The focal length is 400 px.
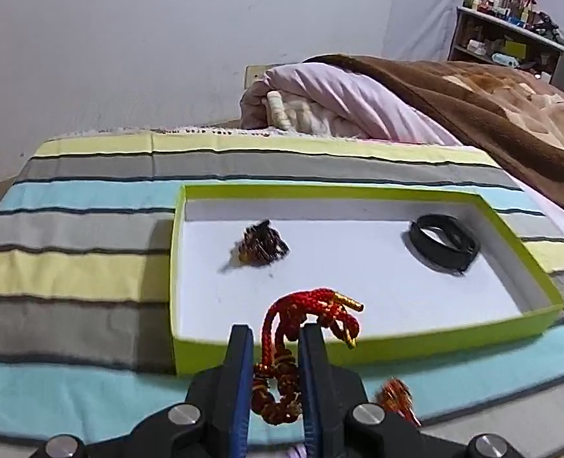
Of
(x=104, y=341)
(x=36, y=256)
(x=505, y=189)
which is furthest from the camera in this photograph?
(x=505, y=189)

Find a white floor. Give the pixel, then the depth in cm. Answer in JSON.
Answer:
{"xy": [395, 297], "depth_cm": 28.1}

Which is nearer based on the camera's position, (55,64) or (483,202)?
(483,202)

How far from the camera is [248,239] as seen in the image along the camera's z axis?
0.29 meters

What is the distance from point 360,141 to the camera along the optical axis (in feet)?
1.58

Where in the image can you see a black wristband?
(443,241)

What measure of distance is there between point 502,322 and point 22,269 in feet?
1.10

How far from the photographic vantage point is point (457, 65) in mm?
1034

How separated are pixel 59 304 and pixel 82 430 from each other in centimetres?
9.2

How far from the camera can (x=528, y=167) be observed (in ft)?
2.15

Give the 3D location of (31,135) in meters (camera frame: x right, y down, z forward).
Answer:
(-0.778, -0.293, 1.057)

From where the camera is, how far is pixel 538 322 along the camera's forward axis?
24.7cm

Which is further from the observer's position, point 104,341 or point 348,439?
point 104,341

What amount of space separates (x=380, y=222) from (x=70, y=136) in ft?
1.17

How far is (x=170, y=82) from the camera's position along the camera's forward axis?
127.2cm

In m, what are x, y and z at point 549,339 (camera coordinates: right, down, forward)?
(0.215, 0.087, 0.262)

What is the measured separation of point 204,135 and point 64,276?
0.810 feet

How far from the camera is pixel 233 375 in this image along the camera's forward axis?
0.308 ft

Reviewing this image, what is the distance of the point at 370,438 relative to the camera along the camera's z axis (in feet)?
0.24
